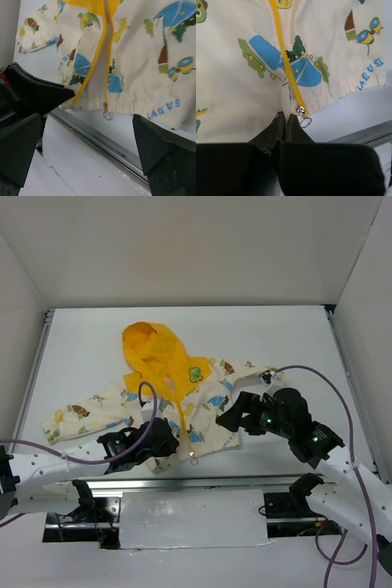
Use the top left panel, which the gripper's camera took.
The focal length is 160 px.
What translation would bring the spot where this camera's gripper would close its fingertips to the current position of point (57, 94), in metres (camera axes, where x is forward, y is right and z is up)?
(0.141, -0.063, 0.025)

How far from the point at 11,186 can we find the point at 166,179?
89mm

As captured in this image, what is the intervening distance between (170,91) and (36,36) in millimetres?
477

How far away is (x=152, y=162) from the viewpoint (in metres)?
0.10

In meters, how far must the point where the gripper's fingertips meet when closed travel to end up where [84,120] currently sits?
0.25

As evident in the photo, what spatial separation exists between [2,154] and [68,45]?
1.243 feet

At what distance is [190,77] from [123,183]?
229 mm

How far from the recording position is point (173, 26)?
0.768ft

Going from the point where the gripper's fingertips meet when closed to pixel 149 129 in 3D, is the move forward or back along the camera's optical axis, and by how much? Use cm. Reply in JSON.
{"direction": "back", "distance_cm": 4.2}

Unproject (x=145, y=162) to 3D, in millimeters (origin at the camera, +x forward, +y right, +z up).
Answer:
(116, 34, -47)

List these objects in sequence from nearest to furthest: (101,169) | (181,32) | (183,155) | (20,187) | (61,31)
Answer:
(183,155)
(20,187)
(181,32)
(101,169)
(61,31)

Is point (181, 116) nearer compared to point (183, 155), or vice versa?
point (183, 155)

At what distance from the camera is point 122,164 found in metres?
0.33

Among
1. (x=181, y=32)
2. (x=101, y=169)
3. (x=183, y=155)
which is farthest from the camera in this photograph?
(x=101, y=169)

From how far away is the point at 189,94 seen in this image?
22.1 cm

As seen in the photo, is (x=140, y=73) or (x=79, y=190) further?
(x=79, y=190)

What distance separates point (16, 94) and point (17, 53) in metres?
0.48

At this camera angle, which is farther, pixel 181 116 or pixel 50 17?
pixel 50 17

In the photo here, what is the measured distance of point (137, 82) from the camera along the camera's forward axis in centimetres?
28.5

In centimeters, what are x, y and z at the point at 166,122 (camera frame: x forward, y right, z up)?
(24.3, 10.2, -3.6)

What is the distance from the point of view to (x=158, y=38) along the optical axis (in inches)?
9.93

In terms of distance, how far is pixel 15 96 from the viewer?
0.804 feet

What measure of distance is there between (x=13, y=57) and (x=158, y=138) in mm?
776

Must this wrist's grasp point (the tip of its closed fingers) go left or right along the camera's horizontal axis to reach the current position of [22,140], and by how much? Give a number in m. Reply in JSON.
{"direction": "left", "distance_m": 0.041}

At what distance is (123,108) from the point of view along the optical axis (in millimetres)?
304

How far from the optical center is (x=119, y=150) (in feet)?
1.09

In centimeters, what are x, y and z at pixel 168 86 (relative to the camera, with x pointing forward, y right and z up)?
(24.7, 10.7, 1.8)
